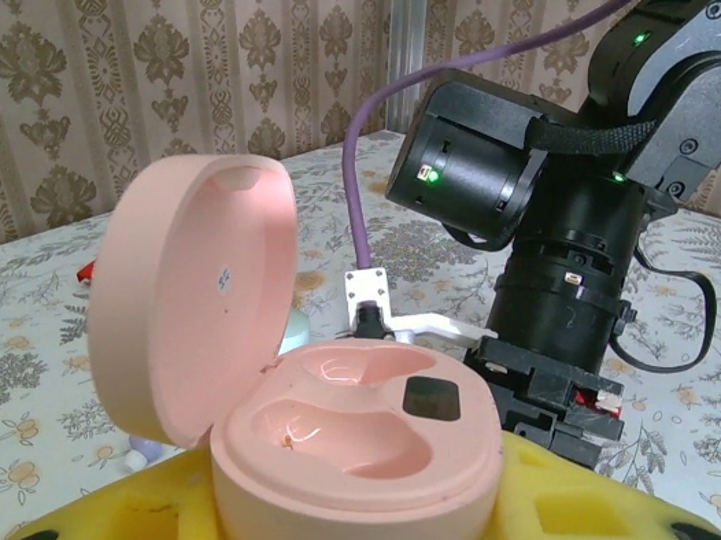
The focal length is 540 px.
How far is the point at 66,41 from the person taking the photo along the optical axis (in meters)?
0.518

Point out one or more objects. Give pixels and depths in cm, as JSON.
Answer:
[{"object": "open pink charging case", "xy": [348, 450], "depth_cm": 7.4}]

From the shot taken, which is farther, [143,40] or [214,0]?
[214,0]

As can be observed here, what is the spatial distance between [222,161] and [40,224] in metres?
0.583

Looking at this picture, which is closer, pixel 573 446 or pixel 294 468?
pixel 294 468

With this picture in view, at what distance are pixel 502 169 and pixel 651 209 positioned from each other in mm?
82

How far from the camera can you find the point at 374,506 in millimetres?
56

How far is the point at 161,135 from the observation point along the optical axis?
627 millimetres

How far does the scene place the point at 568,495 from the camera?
0.069 metres

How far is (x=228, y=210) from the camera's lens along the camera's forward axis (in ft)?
0.287

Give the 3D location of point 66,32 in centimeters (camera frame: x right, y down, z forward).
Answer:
(-28.9, -23.3, 51.6)

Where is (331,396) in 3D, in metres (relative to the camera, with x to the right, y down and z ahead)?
(-0.005, 0.019, 0.082)

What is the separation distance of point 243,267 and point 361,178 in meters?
0.625

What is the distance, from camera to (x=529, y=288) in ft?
0.822

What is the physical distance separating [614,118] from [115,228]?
0.763ft

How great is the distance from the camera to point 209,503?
0.219 feet

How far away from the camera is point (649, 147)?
0.214 meters

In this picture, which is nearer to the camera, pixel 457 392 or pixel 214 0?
pixel 457 392
